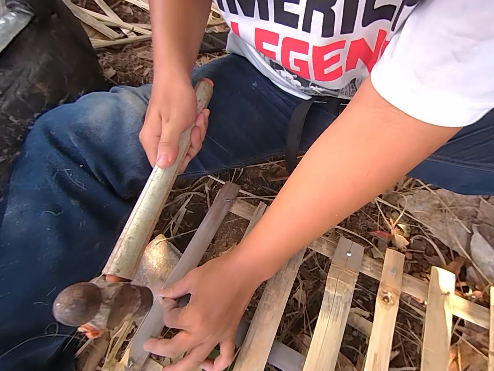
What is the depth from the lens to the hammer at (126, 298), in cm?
25.0
